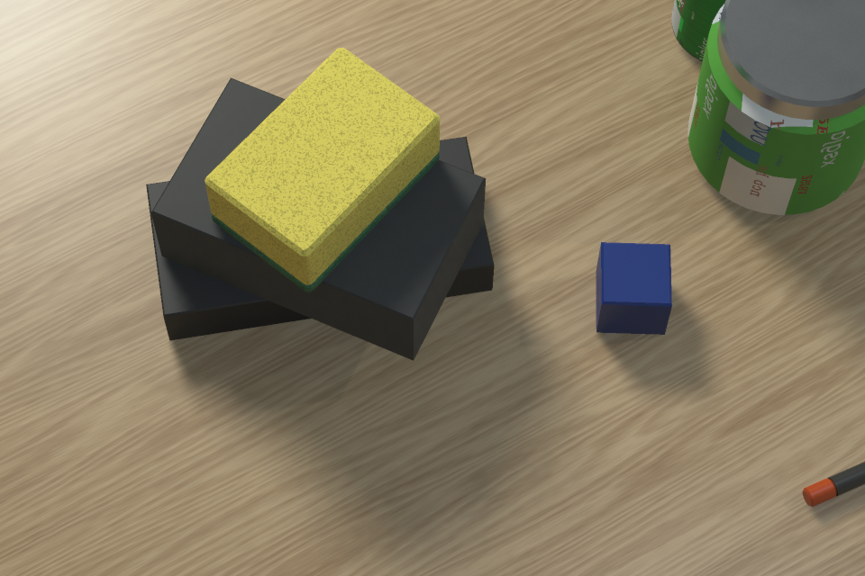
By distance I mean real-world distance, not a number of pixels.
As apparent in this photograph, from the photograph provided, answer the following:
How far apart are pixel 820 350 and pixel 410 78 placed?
9.77 inches

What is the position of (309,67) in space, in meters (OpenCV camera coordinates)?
(-0.063, -0.113, 1.027)

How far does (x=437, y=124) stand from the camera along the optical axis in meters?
0.889

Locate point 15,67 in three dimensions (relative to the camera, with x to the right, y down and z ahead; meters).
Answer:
(-0.213, -0.112, 1.026)

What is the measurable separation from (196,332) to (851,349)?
31.2 cm

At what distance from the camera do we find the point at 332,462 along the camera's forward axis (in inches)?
36.61

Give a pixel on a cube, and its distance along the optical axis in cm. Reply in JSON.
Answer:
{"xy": [633, 288], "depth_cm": 93.5}

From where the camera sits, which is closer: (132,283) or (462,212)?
(462,212)

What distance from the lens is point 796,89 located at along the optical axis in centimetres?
90.2

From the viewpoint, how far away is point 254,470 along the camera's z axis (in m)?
0.928

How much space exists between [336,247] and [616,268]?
141 mm

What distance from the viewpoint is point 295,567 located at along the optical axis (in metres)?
0.907

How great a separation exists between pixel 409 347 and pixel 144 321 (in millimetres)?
137

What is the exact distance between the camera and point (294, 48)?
1.032 meters

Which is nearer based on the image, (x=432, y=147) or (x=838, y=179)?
(x=432, y=147)

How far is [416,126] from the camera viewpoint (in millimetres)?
885

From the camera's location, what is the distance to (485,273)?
95.2 centimetres

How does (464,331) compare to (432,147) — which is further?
(464,331)
